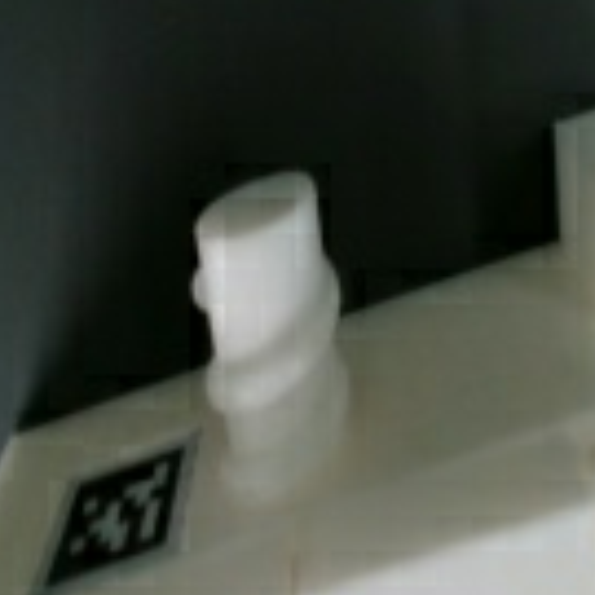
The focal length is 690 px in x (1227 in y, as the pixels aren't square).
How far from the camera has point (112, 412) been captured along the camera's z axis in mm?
149

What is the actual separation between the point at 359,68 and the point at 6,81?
68 millimetres

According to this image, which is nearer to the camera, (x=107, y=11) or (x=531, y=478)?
(x=531, y=478)

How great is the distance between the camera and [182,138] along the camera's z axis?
5.63 inches

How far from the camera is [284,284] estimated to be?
10.8 centimetres

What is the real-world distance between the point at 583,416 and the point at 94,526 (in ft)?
0.27

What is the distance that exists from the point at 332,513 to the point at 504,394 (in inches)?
1.24

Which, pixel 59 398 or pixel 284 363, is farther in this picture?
pixel 59 398

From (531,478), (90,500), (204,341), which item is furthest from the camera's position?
(204,341)

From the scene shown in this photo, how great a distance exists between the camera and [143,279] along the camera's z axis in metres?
0.15

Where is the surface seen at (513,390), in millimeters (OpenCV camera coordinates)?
(36, 9, 114)

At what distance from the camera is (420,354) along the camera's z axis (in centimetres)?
12.9

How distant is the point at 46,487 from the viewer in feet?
0.45

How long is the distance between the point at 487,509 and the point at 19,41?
0.10 m

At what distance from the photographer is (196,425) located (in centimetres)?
13.6

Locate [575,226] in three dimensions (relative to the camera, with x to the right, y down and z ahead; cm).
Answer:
(5.6, -0.8, 13.6)

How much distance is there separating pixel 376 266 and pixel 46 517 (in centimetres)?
6.9

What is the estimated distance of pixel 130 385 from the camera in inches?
6.00

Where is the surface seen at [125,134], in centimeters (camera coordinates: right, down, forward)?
(-3.4, -1.8, 14.3)

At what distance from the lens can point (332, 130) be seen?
14.2 centimetres

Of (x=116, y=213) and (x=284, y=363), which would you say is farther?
(x=116, y=213)

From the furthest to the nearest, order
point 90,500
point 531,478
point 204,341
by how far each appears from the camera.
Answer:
point 204,341 → point 90,500 → point 531,478
